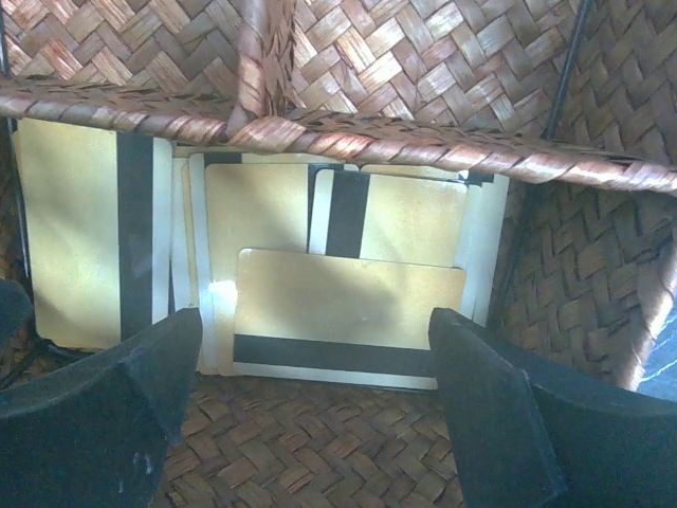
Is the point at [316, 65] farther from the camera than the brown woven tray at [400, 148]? Yes.
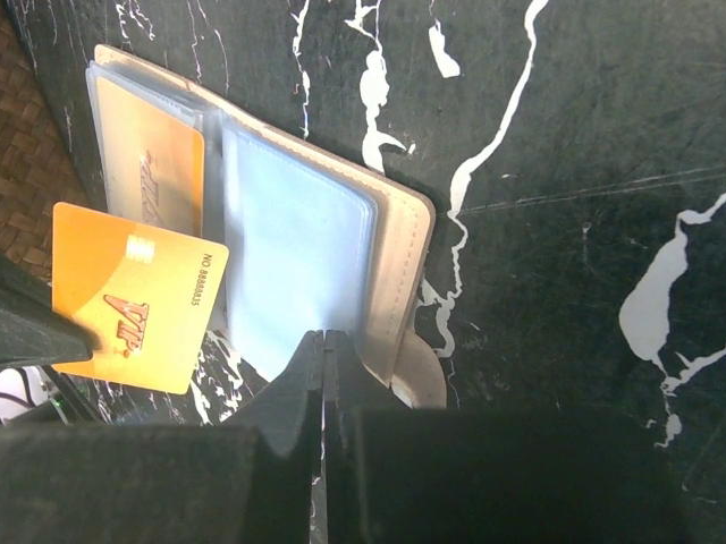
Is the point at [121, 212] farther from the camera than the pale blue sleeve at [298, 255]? Yes.
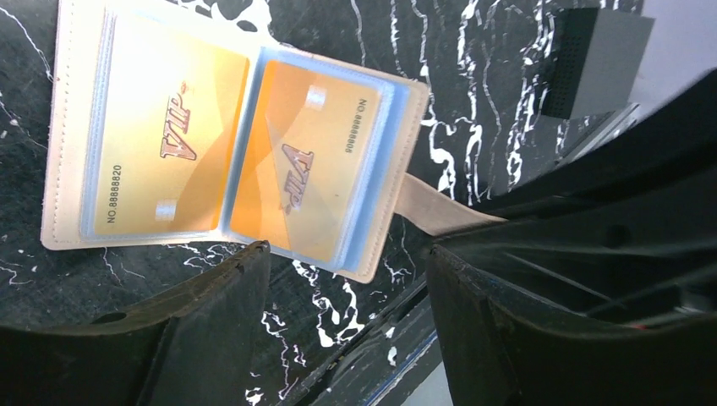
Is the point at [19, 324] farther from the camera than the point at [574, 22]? No.
